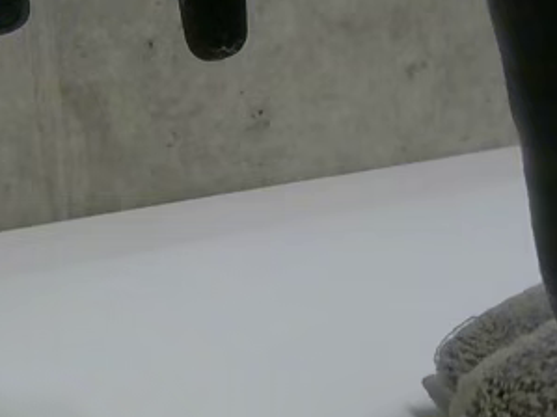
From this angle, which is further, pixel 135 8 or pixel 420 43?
pixel 420 43

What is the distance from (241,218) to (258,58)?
0.194 m

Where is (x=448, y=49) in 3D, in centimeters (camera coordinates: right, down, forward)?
(19.3, -18.3, 86.6)

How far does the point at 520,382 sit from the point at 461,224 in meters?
0.380

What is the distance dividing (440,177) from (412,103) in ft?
0.415

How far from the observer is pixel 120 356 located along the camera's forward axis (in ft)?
1.117

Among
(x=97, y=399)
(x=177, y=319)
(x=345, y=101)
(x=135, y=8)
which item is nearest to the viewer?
(x=97, y=399)

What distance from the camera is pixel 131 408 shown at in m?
0.285

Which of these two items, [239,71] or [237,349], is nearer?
[237,349]

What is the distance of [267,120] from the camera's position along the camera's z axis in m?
0.753

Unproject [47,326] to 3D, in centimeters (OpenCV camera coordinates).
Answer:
(-12.4, 6.4, 38.1)

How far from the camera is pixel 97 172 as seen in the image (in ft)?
2.186

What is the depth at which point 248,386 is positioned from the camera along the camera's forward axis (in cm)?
30.4

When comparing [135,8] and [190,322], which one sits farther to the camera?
[135,8]

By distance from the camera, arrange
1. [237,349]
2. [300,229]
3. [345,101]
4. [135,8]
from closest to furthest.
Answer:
1. [237,349]
2. [300,229]
3. [135,8]
4. [345,101]

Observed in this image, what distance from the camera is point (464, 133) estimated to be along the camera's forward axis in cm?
90.1

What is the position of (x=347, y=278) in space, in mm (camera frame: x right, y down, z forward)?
(41, 42, 445)

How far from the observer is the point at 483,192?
2.208 feet

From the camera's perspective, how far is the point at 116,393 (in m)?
0.299

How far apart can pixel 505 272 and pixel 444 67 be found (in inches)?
18.64

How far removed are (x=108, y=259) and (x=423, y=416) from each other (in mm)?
300

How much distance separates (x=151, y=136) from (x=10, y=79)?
0.141m

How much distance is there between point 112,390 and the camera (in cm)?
30.3
